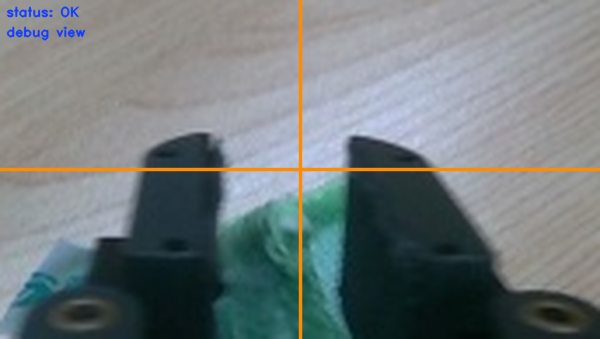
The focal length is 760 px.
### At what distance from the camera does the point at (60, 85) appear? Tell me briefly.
Maybe 14.7 cm.

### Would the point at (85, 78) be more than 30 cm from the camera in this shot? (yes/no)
No.

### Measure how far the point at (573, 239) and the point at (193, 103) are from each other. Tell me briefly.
Approximately 7.9 cm.

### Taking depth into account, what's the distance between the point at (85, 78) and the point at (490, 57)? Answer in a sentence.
I get 8.6 cm.

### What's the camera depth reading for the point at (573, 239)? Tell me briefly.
15.3 cm, roughly.

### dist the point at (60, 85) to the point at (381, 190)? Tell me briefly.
About 8.5 cm.

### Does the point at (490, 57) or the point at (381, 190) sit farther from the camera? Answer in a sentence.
It would be the point at (490, 57).

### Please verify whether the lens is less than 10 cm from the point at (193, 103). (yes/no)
No.

